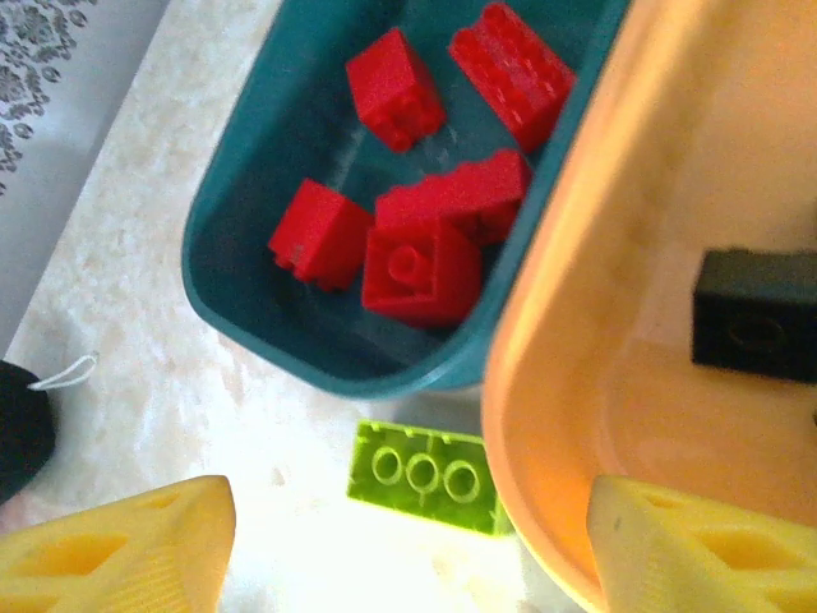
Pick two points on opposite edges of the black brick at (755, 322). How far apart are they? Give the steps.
Physical size ≈ 3.5 cm
Opposite edges: (754, 374), (757, 253)
Apparent size = √((757 - 754)² + (374 - 253)²) = 121 px
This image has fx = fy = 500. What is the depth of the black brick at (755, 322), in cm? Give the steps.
Depth = focal length × physical size / apparent size = 500 × 3.5 / 121 = 14.5 cm
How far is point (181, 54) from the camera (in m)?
0.427
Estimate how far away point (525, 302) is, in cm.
13.3
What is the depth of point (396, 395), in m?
0.149
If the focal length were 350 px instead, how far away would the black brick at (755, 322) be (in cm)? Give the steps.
Depth = focal length × physical size / apparent size = 350 × 3.5 / 121 = 10.1 cm
